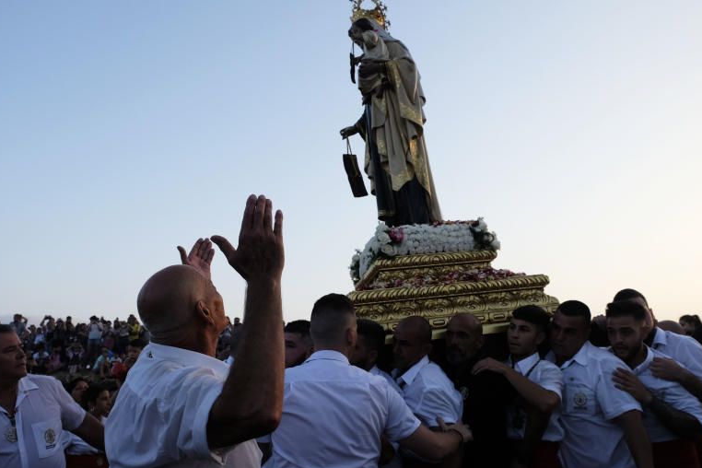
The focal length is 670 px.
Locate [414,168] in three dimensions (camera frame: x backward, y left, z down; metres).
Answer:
(-8.35, -0.78, -0.81)

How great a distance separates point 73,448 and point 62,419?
68.7 inches

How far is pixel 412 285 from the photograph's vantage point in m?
6.63

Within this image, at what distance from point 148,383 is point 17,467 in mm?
2178

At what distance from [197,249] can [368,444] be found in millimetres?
1289

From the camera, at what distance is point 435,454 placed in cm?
341

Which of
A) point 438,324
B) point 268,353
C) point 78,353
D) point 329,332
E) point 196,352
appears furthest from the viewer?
point 78,353

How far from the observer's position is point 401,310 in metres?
6.37

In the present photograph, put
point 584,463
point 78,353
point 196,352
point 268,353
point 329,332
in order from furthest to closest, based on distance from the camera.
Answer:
point 78,353 > point 584,463 > point 329,332 > point 196,352 > point 268,353

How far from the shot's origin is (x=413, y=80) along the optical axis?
27.8 feet

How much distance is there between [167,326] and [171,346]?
0.07 metres

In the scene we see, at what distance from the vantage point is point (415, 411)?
4.17 meters

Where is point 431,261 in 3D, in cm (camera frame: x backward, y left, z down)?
(-699, -83, 28)

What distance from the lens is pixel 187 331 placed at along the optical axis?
2.28 meters

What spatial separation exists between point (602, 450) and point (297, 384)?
2189 millimetres

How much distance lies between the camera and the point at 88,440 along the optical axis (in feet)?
13.8

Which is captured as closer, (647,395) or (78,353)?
(647,395)

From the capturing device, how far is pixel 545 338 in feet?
16.5

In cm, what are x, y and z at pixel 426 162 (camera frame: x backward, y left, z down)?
(-850, -94, -90)

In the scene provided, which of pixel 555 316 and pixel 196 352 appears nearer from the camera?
pixel 196 352

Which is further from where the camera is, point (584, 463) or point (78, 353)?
point (78, 353)

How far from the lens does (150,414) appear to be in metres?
2.04

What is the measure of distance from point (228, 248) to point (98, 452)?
174 inches
